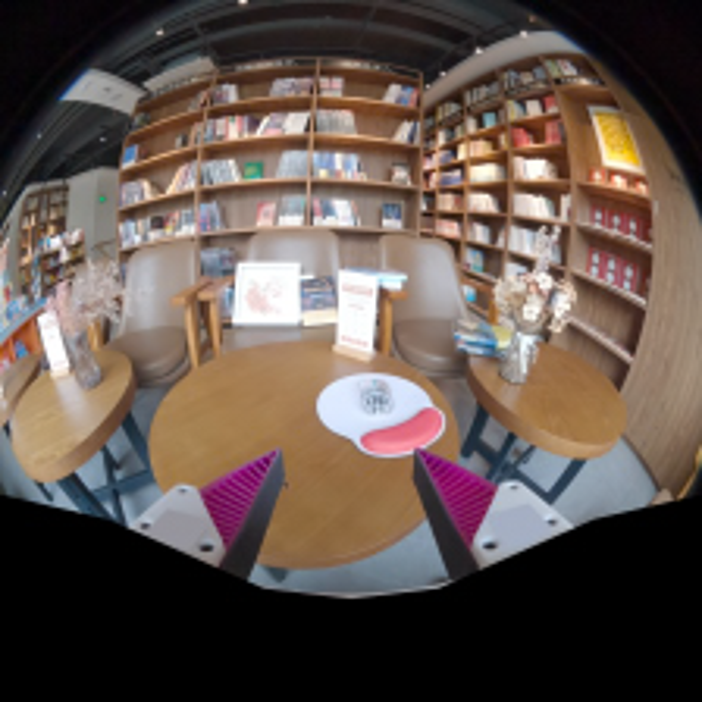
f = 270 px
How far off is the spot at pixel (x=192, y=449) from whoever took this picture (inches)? ~15.2in
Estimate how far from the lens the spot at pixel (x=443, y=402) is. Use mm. ~560mm
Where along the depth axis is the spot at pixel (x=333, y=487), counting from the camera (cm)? ~36.1cm
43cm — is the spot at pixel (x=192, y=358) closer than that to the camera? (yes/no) no
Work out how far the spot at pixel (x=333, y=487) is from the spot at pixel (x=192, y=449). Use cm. ~24.7cm
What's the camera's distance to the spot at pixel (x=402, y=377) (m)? ~0.642m
